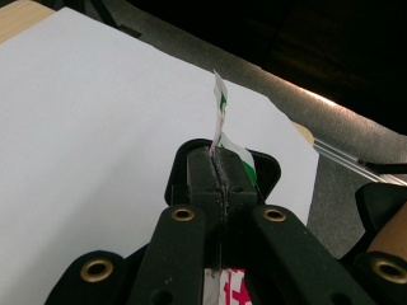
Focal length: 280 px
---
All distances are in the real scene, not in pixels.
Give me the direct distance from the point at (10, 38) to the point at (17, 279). around 36.0 cm
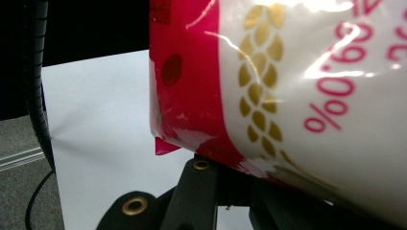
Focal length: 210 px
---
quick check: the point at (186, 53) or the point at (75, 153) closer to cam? the point at (186, 53)
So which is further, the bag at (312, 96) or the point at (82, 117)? the point at (82, 117)
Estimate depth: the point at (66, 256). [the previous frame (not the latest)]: around 26.4 cm
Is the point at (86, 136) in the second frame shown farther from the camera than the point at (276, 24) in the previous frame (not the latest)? nope
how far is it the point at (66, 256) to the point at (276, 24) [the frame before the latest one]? around 124.0 cm
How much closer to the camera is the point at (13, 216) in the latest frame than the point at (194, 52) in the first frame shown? 74.7 cm
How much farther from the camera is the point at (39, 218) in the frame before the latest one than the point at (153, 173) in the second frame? 8.0 cm
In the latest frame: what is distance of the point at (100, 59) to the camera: around 36.1 cm
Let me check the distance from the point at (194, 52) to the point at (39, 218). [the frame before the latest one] around 139.2 cm
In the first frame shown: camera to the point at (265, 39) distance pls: around 128.6 cm
